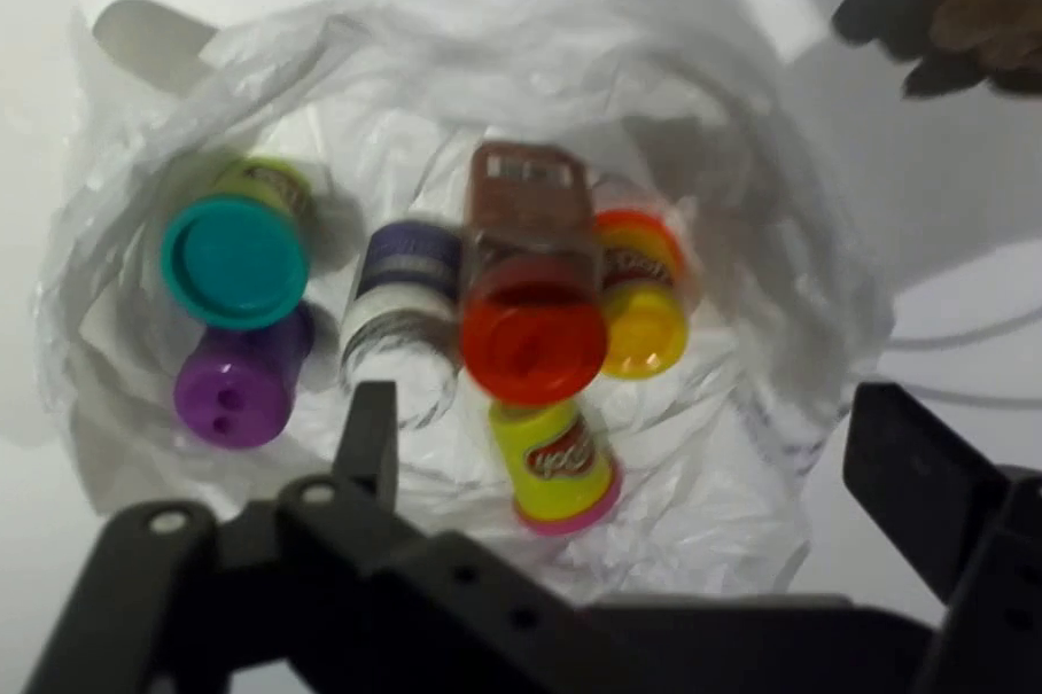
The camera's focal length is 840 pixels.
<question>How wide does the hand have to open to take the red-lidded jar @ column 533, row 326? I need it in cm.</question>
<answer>4.0 centimetres</answer>
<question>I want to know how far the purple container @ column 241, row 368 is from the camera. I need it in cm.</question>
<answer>31.3 centimetres</answer>
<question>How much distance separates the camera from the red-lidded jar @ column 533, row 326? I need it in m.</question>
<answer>0.244 metres</answer>
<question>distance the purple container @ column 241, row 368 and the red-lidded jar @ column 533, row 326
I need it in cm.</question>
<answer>12.5 centimetres</answer>
